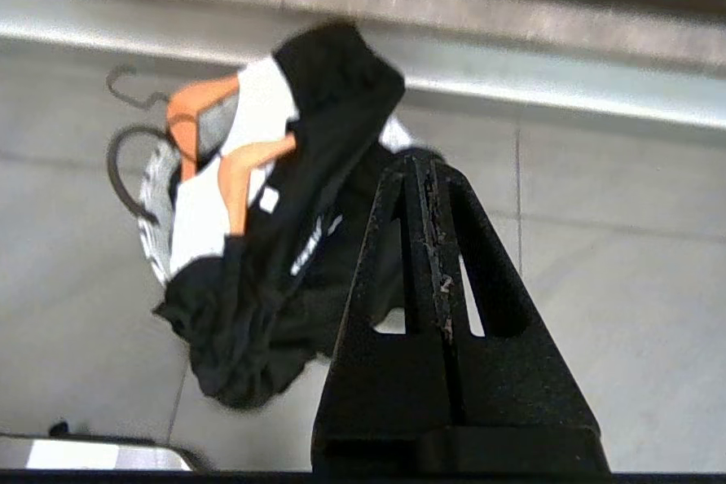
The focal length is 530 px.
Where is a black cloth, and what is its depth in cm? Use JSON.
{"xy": [251, 305], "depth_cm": 61.4}
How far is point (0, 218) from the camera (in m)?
1.001
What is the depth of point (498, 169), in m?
1.146
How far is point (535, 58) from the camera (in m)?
1.023
